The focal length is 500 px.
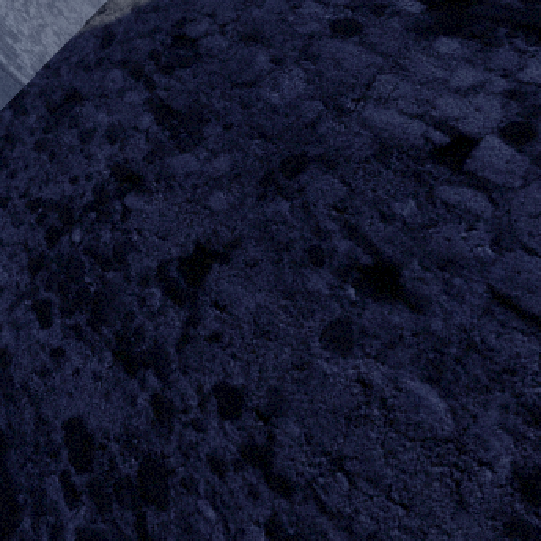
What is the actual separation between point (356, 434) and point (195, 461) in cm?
71

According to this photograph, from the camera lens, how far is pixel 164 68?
3567mm

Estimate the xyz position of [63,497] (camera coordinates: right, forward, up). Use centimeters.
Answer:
(-97, 235, -106)

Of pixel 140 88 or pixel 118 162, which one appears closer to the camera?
pixel 118 162

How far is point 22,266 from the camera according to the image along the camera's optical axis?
326cm

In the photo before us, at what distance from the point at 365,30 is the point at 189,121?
1.17 meters

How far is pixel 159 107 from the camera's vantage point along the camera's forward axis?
3.37 m

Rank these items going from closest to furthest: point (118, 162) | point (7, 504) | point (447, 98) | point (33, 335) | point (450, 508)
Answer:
point (450, 508)
point (447, 98)
point (7, 504)
point (33, 335)
point (118, 162)

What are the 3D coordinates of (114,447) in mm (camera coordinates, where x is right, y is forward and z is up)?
(-727, 2336, -820)

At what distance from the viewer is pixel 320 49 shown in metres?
2.89

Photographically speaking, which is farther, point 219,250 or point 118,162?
point 118,162

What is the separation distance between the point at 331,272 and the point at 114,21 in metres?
3.38

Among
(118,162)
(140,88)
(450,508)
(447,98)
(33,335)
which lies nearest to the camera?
(450,508)

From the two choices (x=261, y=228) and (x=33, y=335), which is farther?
(x=33, y=335)

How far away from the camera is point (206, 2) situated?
12.2 feet

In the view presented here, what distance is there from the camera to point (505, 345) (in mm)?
1763

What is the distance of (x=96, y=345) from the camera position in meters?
2.65

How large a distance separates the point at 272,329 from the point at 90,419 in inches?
41.0

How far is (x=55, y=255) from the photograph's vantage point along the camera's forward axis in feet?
10.3

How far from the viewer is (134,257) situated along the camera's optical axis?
2.81m

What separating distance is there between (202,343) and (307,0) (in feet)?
7.40

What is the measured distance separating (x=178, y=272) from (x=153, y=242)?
0.31 meters

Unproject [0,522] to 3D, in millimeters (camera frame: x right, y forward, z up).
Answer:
(-1317, 2455, -1230)
